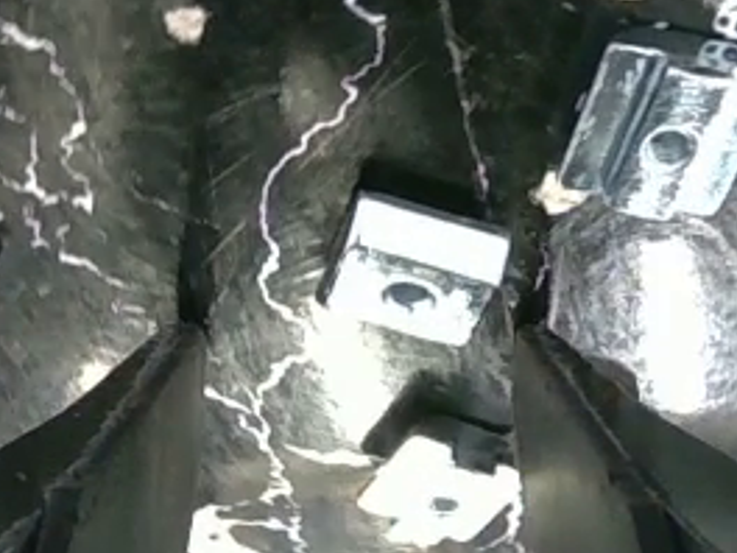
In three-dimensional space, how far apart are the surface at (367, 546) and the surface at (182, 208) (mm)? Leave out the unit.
76
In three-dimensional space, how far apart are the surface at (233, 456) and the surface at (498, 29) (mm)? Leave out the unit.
84
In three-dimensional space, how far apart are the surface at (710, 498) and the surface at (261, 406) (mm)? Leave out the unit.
85
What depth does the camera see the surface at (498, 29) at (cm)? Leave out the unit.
11.7
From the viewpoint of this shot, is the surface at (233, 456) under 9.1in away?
Yep
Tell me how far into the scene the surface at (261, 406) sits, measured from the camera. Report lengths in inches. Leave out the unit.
6.4
